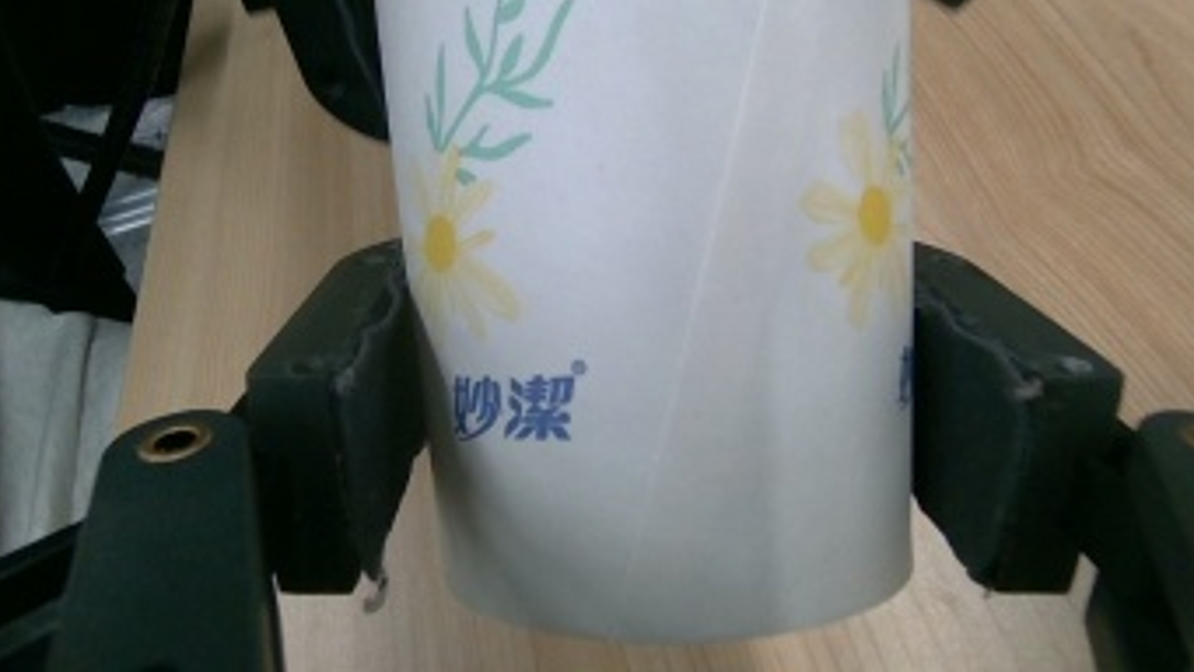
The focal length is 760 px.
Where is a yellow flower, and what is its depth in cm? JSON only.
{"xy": [866, 250], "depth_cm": 6.8}
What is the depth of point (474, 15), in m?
0.065
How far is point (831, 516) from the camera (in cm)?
7.0
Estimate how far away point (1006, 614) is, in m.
0.158
